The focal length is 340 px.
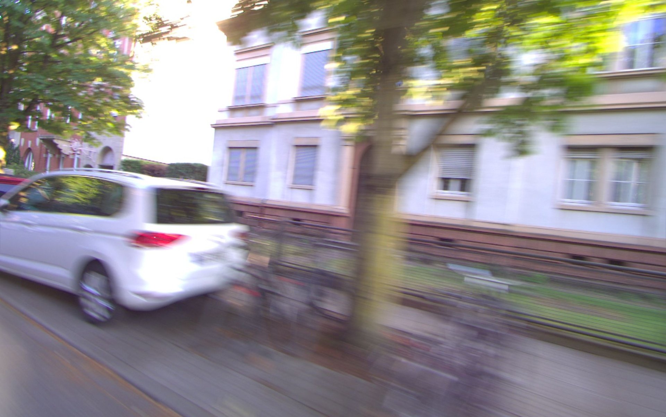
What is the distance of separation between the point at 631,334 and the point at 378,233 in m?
4.00

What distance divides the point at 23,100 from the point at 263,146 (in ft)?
26.2

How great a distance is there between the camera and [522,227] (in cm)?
997

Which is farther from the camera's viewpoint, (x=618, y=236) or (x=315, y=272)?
(x=618, y=236)

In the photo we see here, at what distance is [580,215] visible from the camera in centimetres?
939

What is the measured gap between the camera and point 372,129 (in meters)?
3.35

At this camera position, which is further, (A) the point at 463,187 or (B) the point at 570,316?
(A) the point at 463,187

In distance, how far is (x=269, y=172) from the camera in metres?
15.2

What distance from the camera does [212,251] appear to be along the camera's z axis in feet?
13.6

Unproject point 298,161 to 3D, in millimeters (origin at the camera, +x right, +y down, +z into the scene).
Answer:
(-1462, -2247, 14065)

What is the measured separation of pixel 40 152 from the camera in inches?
1093

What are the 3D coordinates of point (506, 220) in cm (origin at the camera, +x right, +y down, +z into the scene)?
(502, 6, 997)

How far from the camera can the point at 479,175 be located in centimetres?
1040

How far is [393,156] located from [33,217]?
14.7 feet

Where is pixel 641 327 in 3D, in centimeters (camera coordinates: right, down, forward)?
(468, 160, 522)

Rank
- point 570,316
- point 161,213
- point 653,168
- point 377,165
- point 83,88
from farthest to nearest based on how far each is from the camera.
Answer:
point 83,88 > point 653,168 > point 570,316 > point 161,213 > point 377,165

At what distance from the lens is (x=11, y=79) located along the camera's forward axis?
10.1 metres

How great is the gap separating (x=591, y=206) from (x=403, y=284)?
277 inches

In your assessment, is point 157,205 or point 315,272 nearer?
point 157,205

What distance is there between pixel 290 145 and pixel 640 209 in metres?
11.5

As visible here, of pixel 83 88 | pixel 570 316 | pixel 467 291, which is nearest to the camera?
pixel 570 316

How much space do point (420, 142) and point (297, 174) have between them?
1074 cm

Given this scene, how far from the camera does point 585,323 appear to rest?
5071 mm
